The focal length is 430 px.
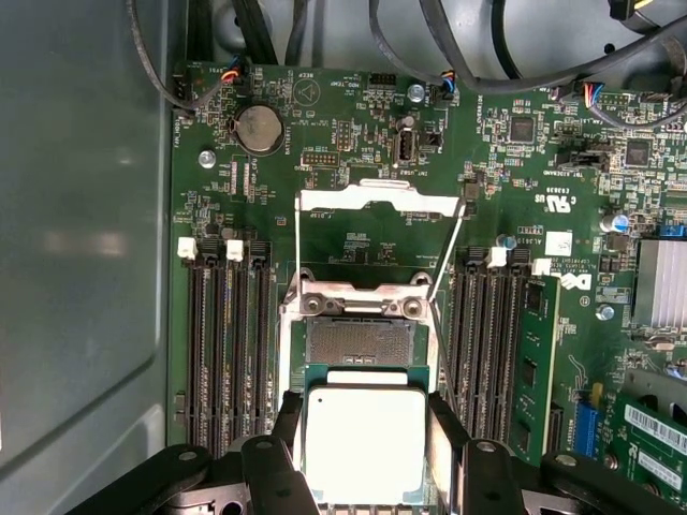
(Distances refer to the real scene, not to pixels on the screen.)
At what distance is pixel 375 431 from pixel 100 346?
0.098 metres

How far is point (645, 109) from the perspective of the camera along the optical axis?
204 millimetres

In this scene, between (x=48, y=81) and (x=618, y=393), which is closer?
(x=48, y=81)

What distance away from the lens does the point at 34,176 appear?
107 mm

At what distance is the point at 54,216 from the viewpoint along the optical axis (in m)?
0.115

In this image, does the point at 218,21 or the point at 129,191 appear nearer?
the point at 129,191

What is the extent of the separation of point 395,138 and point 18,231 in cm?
14.7

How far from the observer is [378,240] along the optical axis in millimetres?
202

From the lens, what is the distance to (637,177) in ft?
0.675

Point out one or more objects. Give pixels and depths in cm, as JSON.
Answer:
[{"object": "cpu", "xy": [365, 446], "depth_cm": 14.7}, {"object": "open socket", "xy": [359, 340], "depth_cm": 20.2}]

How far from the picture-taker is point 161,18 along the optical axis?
0.589 ft

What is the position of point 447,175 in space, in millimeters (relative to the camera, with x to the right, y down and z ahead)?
(50, -43, 201)

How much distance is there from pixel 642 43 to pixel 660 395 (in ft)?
0.489

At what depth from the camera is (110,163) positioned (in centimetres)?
14.5

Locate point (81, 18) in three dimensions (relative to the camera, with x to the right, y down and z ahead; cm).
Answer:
(-7.7, -7.3, 12.4)

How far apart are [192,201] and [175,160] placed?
0.066ft

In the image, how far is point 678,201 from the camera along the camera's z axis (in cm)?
20.7

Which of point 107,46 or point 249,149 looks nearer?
point 107,46
